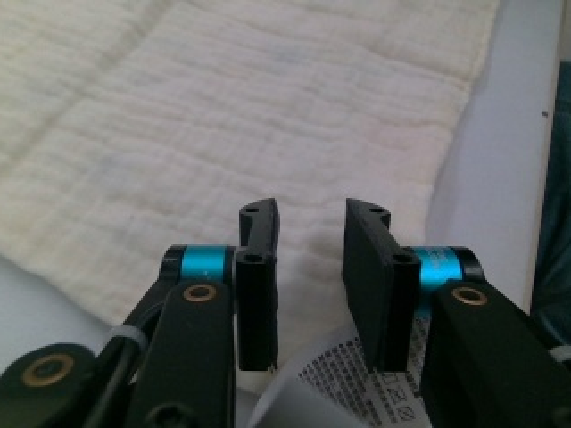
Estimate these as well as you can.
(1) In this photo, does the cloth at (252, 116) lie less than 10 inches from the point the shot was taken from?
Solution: Yes
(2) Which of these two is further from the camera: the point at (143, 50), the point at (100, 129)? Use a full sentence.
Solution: Seen from the camera, of the point at (143, 50) and the point at (100, 129) the further one is the point at (143, 50).
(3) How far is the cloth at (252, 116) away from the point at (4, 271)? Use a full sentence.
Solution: distance from the cloth at (252, 116) to the point at (4, 271) is roughly 3.9 inches
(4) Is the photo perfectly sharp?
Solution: No, the photo looks somewhat soft and grainy.
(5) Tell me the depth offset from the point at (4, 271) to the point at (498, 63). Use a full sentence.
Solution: The point at (498, 63) is more remote from the camera than the point at (4, 271) by 2.5 inches.
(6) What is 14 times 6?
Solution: 14 times 6 is 84.
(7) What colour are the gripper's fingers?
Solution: Black
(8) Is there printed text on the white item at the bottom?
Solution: Yes, the white item at the bottom has dark printed text on it.
